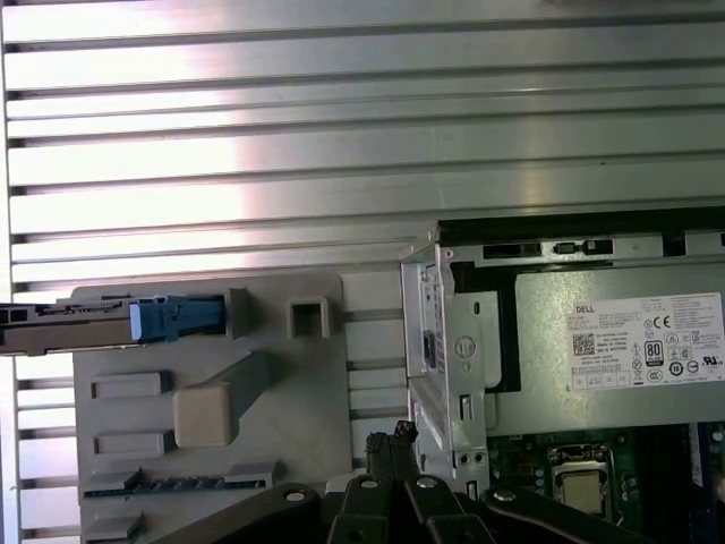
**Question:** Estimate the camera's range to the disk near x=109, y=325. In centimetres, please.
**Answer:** About 21.1 centimetres

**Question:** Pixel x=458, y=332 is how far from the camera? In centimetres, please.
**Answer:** About 19.8 centimetres

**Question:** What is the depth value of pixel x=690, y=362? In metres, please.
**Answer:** About 0.212 metres

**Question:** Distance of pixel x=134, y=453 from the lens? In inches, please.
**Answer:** About 13.5 inches

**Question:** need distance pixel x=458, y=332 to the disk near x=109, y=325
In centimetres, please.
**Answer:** About 16.3 centimetres

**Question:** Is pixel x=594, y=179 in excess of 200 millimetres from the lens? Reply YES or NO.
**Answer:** YES

